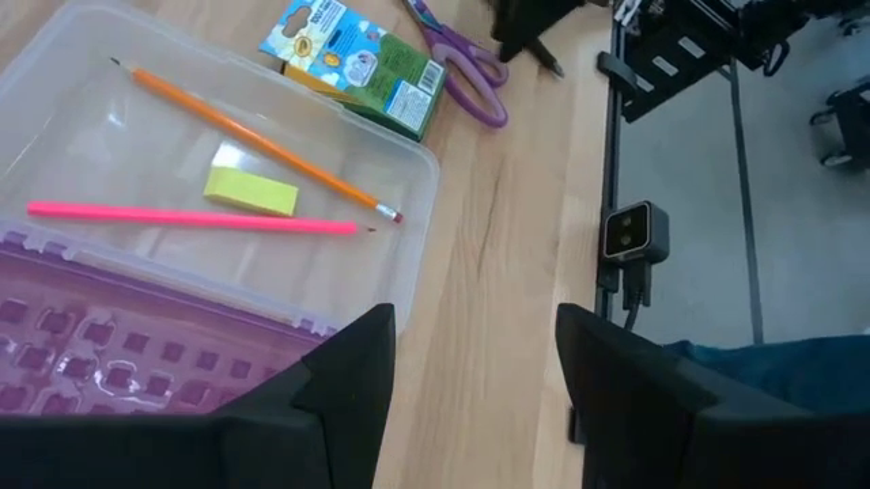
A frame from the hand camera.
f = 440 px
How far in front of the end effector tip, along its axis, is the pink pencil at pixel (x=44, y=209)? Tell me briefly. -> About 10.8 centimetres.
Across and up/down, how far is the orange pencil at pixel (x=146, y=79) from where the TCP is pointing? Tell me briefly. -> I'd say 17.9 centimetres left and 6.1 centimetres up.
How far past the fingertips, in the pointing direction, is the yellow eraser at pixel (x=239, y=189)? Tell me briefly. -> Around 15.2 centimetres to go.
Horizontal alignment with the yellow eraser at pixel (x=239, y=189) requires moving which way, left or right? Tell me briefly. -> left
How far does the hand have to reach forward to get level with the orange pencil at pixel (x=146, y=79)? Tell me briefly. -> Roughly 17.2 centimetres ahead of the tips.
Is the pink pencil at pixel (x=44, y=209) left or right of the robot hand? Tell me briefly. -> Easy: left.
